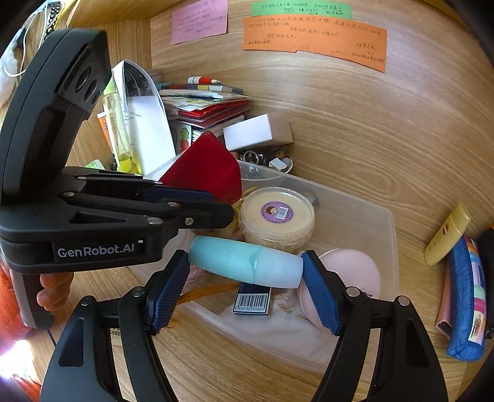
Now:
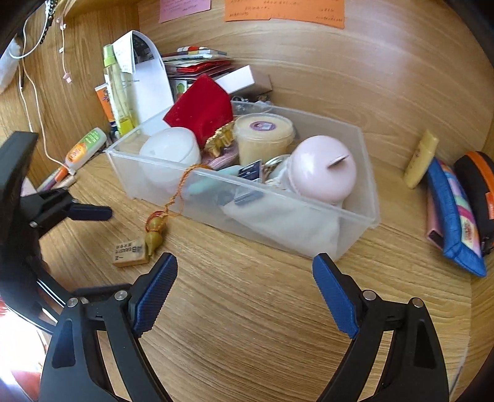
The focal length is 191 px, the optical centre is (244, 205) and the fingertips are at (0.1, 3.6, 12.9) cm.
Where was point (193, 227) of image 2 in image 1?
[186, 321]
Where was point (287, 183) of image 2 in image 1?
[297, 301]
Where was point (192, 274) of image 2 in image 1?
[181, 372]
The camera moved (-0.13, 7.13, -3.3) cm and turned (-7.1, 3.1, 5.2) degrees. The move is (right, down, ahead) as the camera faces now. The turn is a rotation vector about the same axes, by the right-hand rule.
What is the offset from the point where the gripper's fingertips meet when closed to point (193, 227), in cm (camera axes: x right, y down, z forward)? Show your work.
Match in image 1: (186, 321)
Lens distortion: too large to triangulate
Depth by eye ≈ 19.4 cm
Right of the camera = (x - centre x) × depth / focal length = (193 - 244) × 19.4 / 191 = -5.2 cm
Down from the camera = (y - centre y) × depth / focal length = (227 - 205) × 19.4 / 191 = 2.2 cm
From the fingertips = (right, down, depth) - fingertips = (-5.2, 2.2, 19.4) - (0.1, 3.6, 12.9) = (-5.3, -1.4, 6.5) cm
Between the fingers? no
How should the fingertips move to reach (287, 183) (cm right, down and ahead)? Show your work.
Match in image 1: (297, 301)
Lens distortion: too large to triangulate
Depth by eye ≈ 16.4 cm
Right of the camera = (x - centre x) × depth / focal length = (287 - 244) × 16.4 / 191 = 3.7 cm
Down from the camera = (y - centre y) × depth / focal length = (183 - 205) × 16.4 / 191 = -1.9 cm
From the fingertips = (right, down, depth) - fingertips = (3.7, -1.9, 16.4) - (0.1, 3.6, 12.9) = (3.6, -5.5, 3.5) cm
Between the fingers? no
